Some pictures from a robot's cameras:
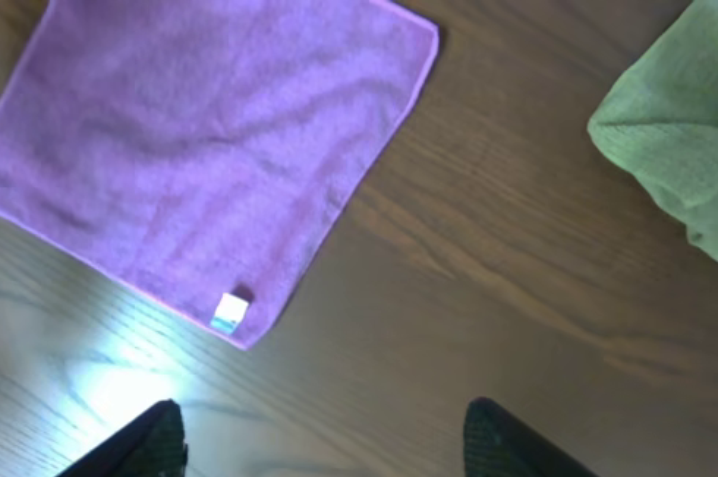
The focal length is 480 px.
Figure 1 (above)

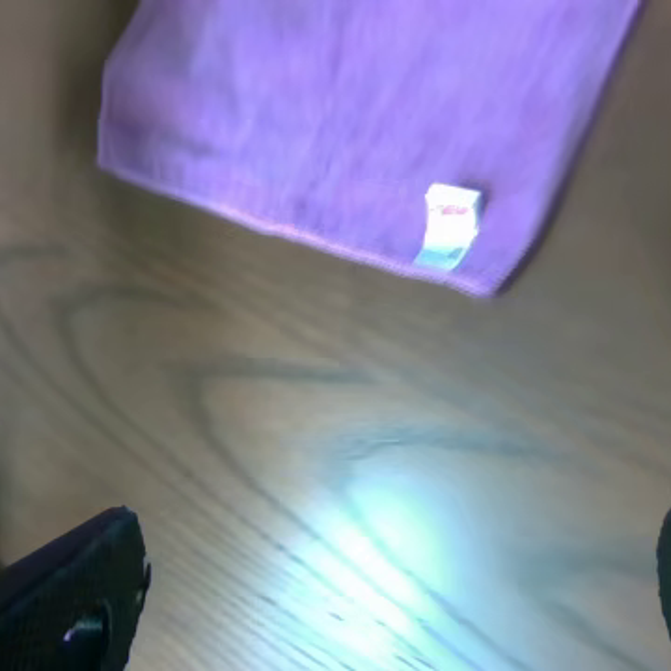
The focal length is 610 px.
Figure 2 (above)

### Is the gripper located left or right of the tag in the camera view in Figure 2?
Left

